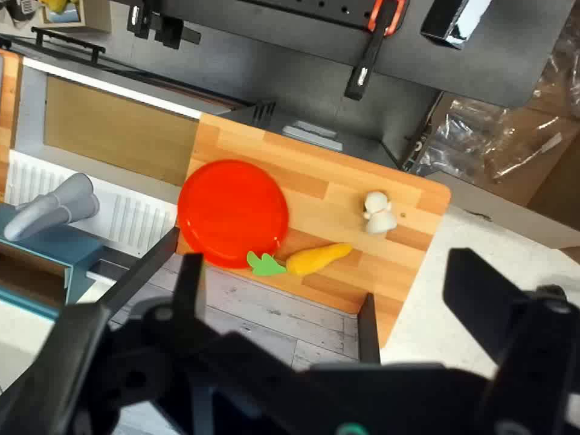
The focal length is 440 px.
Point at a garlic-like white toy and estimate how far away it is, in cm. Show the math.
Location: (382, 221)
Edges: (376, 192), (382, 232)
Size in pixels = sqrt((382 - 376)^2 + (232 - 192)^2) = 40 px
Actual size ≈ 6.2 cm
Distance from the camera = focal length * actual size / size in pixels = 440 * 6.2 / 40 = 68.2 cm
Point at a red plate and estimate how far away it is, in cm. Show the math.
Location: (231, 206)
Edges: (184, 237), (279, 189)
Size in pixels = sqrt((279 - 184)^2 + (237 - 189)^2) = 106 px
Actual size ≈ 17.5 cm
Distance from the camera = focal length * actual size / size in pixels = 440 * 17.5 / 106 = 72.6 cm
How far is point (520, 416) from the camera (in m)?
0.074
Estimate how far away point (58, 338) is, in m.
0.102
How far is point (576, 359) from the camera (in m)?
0.092
